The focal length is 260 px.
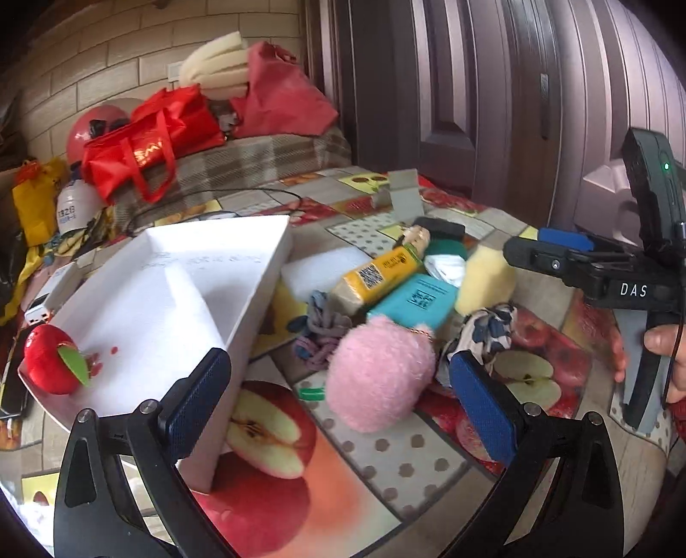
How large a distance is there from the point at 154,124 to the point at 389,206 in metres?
0.617

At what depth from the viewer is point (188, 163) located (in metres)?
0.557

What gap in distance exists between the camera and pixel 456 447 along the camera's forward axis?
4.87 inches

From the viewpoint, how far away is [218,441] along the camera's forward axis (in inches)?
4.87

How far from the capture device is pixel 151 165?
487 millimetres

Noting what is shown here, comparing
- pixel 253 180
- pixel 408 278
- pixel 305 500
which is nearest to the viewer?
pixel 305 500

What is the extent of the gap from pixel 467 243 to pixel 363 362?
274mm

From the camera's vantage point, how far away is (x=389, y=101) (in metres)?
0.746

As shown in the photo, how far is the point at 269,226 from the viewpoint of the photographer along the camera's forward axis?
31.9 centimetres

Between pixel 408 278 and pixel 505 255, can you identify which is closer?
pixel 505 255

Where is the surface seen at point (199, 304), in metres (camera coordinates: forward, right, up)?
(0.166, -0.098, -0.017)

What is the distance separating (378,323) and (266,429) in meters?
0.097

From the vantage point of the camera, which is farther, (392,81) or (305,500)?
(392,81)

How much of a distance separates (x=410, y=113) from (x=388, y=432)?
36.00 inches

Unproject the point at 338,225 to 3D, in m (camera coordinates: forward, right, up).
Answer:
(0.394, -0.002, 0.084)

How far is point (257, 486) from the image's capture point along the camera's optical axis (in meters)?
0.110

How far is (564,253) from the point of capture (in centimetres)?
10.5

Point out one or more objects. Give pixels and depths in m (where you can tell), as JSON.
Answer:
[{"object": "pink plush ball", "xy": [380, 371], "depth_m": 0.128}, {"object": "white tray", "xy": [274, 257], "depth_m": 0.245}, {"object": "red apple plush", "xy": [51, 365]}]
